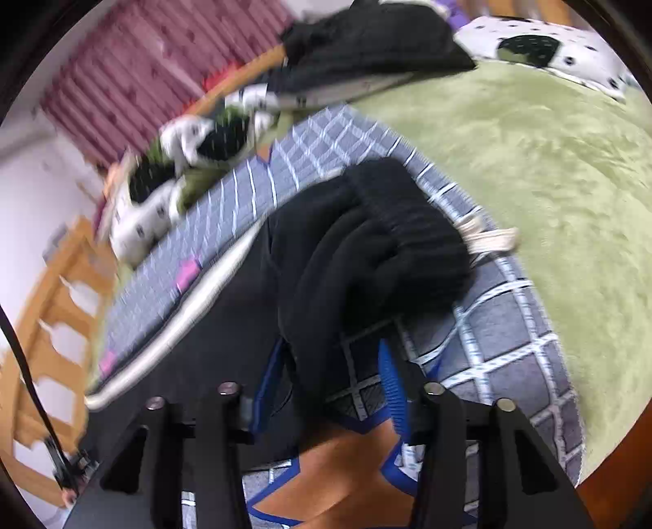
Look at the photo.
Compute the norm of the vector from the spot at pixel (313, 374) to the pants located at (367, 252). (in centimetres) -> approx. 7.2 centimetres
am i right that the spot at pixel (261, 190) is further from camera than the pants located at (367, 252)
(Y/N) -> Y
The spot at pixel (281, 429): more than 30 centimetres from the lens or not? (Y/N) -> N
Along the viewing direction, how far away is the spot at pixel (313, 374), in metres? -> approx. 0.129 metres
